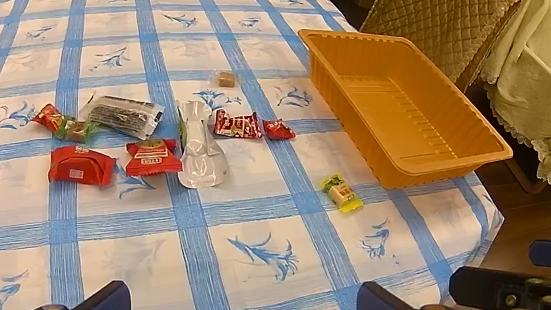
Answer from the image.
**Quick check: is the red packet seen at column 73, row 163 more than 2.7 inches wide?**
no

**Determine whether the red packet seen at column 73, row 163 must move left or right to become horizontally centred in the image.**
right

